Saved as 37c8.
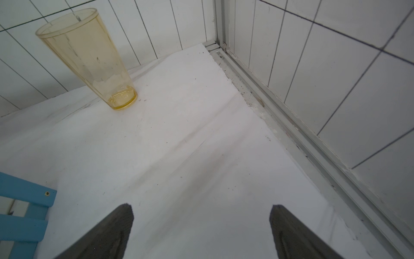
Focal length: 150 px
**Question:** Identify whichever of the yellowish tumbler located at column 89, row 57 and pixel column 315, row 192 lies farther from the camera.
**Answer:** yellowish tumbler located at column 89, row 57

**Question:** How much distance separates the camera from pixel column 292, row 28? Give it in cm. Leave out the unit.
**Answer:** 21.8

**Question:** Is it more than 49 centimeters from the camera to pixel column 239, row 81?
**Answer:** No.

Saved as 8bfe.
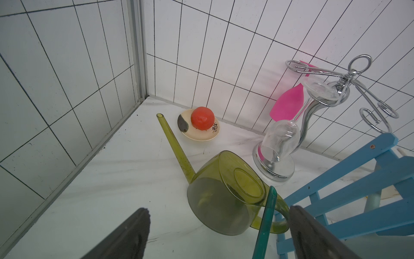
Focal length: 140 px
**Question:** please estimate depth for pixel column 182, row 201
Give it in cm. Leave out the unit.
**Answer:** 35.3

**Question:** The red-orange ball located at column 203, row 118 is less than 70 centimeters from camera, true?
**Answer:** Yes.

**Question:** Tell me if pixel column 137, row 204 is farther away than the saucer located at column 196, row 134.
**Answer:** No.

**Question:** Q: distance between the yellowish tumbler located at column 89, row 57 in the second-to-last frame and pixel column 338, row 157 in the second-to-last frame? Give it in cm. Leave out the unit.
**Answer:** 39.4

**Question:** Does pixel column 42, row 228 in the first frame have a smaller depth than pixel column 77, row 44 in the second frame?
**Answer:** Yes.

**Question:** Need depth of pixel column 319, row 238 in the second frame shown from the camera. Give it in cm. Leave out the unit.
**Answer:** 6.6

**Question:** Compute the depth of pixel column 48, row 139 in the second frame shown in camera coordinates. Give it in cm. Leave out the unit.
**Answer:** 29.8

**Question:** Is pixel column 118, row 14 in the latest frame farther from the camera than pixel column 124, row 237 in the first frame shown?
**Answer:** Yes.

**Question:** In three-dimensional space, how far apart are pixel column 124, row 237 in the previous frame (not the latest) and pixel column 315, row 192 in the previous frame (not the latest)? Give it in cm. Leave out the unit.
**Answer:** 18.8

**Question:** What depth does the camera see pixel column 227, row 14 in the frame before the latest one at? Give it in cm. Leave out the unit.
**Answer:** 36.7

